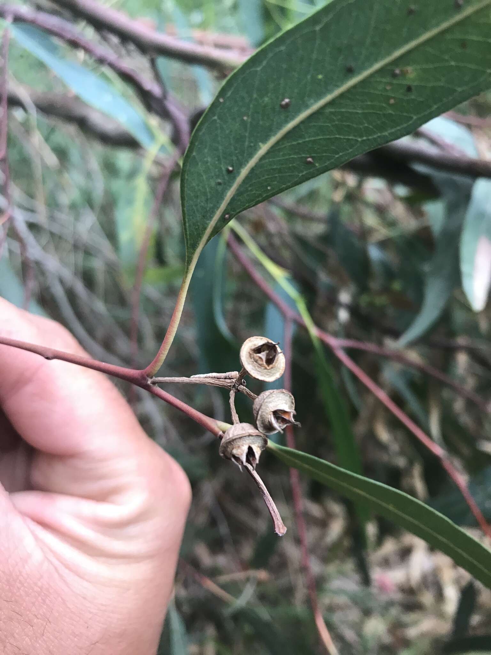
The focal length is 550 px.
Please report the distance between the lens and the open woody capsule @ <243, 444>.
9.5 centimeters
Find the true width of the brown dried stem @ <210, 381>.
0.2 centimeters
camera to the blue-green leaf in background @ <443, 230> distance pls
22.9 centimeters
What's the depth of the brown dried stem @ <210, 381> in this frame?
10.2 centimeters
